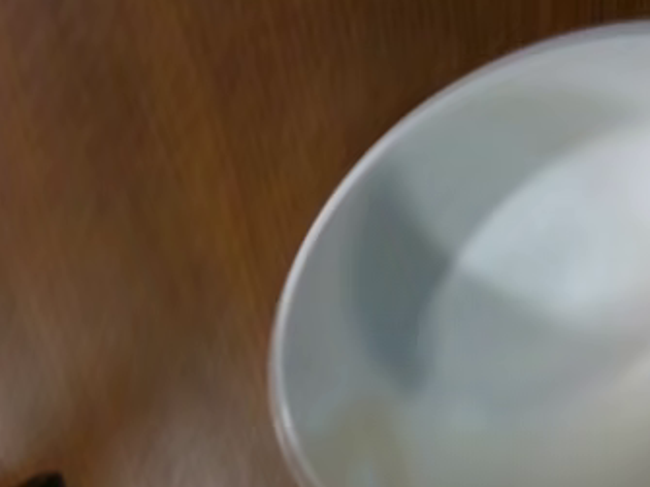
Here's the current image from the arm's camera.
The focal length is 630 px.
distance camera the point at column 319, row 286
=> Roughly 13.3 cm from the viewpoint.
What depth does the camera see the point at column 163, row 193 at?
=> Around 15.1 cm.
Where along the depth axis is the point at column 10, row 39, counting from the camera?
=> Depth: 13.8 cm.
